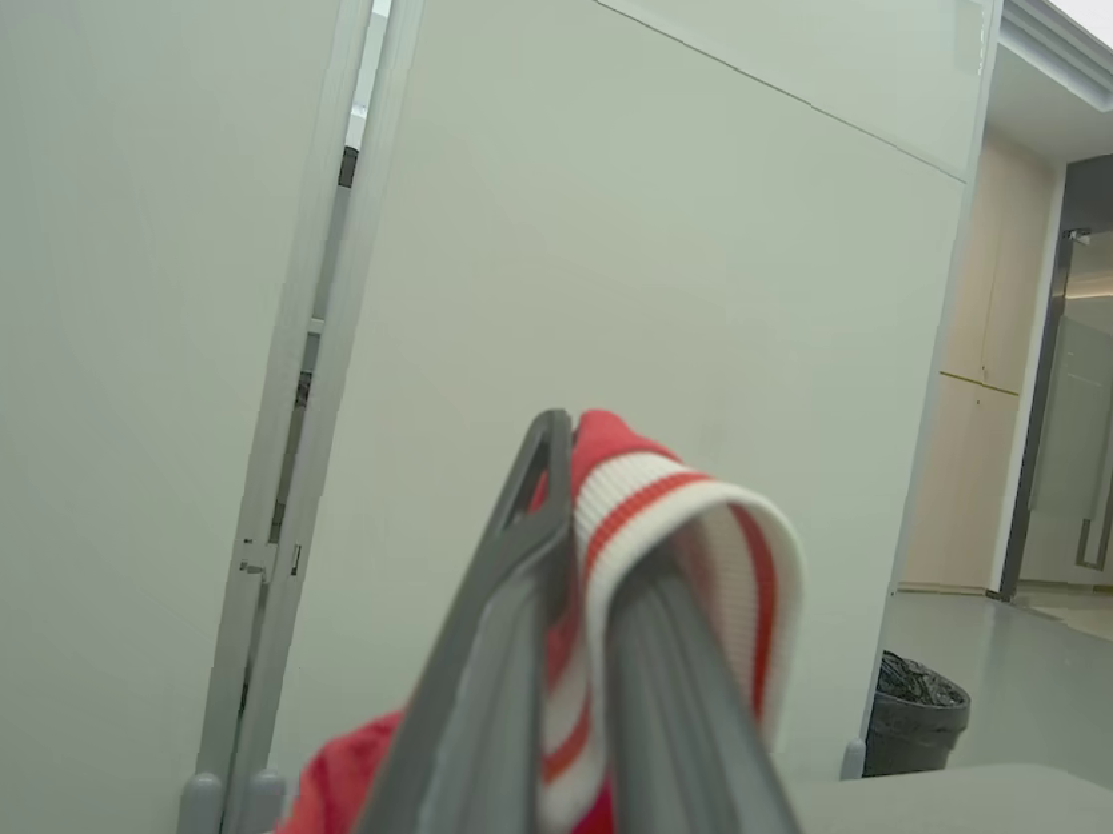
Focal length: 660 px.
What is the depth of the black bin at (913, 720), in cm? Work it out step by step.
Actual size ~ 16.9 cm
Opposite edges: (872, 712), (963, 730)
Size in the image = sqrt((963 - 872)**2 + (730 - 712)**2) = 93 px
Distance = focal length * actual size / size in the image = 660 * 16.9 / 93 = 119.9 cm
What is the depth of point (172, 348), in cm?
68.3
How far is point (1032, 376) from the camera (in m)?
3.85
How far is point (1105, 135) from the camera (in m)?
3.68
